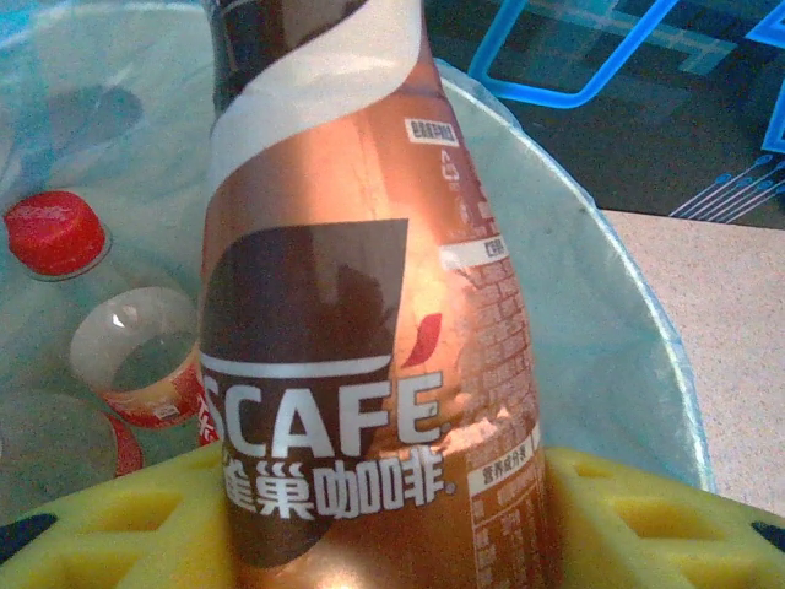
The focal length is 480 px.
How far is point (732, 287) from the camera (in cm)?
64.3
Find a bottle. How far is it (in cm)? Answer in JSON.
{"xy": [369, 379], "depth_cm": 5.8}
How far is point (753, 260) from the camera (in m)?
0.680
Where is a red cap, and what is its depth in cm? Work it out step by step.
Position in the image: (55, 232)
Edges: (35, 195), (72, 271)
Apparent size = √((72 − 35)² + (271 − 195)²) = 85 px
True size ≈ 3.0 cm
Depth = focal length × true size ÷ apparent size = 480 × 3.0 ÷ 85 = 16.9 cm
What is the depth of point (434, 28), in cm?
36.1
